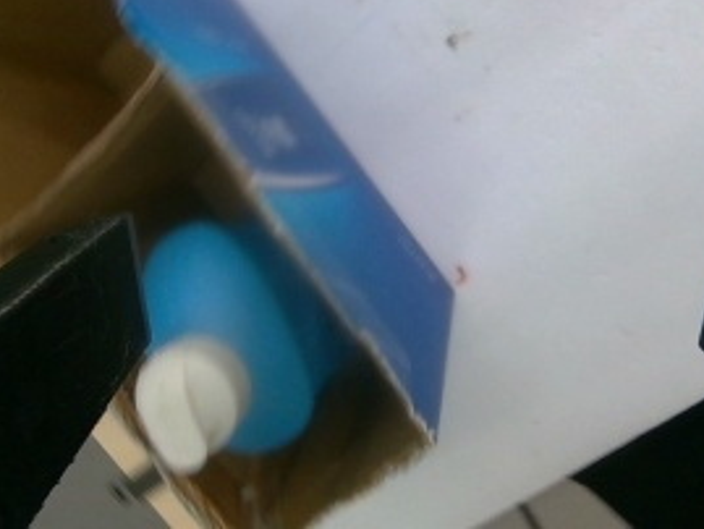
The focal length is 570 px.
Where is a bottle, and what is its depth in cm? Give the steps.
Location: (249, 344)
Opposite edges: (237, 453), (252, 228)
Span in pixels = sqrt((252 - 237)**2 + (453 - 228)**2) = 225 px
Physical span ~ 7.8 cm
Depth = focal length * physical span / span in pixels = 570 * 7.8 / 225 = 19.8 cm
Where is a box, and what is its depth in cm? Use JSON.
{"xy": [56, 87], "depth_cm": 30.4}
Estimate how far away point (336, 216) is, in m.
0.237
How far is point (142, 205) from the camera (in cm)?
29.6
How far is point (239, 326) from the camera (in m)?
0.184
